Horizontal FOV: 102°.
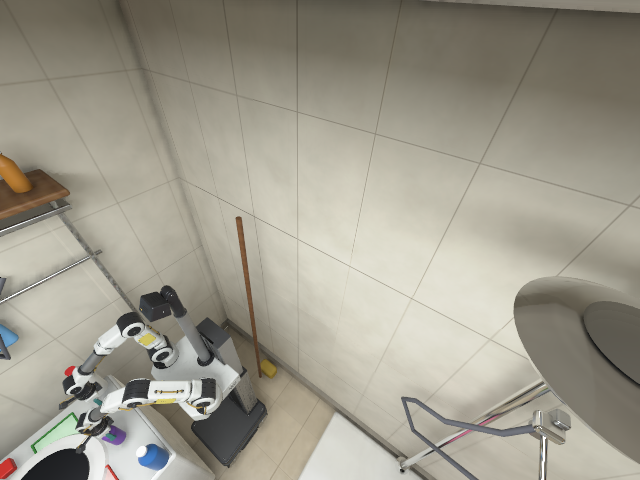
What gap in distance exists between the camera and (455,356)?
3.646 feet

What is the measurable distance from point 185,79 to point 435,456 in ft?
8.638

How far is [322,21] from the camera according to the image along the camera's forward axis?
27.65 inches

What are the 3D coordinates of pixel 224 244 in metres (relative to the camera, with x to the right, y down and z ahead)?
(-0.679, 0.032, 1.841)

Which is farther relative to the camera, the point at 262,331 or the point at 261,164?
the point at 262,331

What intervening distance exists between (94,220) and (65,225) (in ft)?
0.573

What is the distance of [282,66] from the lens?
0.841m

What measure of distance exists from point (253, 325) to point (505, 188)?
1.686m

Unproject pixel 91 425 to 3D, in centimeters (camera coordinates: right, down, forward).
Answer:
(-94.8, 76.9, 107.4)

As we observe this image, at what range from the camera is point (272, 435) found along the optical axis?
216.3 centimetres

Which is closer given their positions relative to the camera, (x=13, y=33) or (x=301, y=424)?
(x=13, y=33)

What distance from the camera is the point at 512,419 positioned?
44.11 inches

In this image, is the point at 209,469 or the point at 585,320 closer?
the point at 585,320

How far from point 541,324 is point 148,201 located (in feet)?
6.083

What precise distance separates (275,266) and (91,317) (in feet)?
3.829

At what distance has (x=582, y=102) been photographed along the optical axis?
0.514 metres

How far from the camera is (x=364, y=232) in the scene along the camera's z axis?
1.026m

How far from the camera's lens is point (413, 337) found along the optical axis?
120.3 cm

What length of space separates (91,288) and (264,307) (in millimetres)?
1075

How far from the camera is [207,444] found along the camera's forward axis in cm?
190.5

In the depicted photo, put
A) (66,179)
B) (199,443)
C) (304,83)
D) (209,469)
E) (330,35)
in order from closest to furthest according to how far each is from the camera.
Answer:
(330,35)
(304,83)
(66,179)
(209,469)
(199,443)

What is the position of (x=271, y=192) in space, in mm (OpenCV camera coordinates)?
(-229, -224, 1223)

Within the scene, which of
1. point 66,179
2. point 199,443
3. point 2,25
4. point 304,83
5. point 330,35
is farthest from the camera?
point 199,443
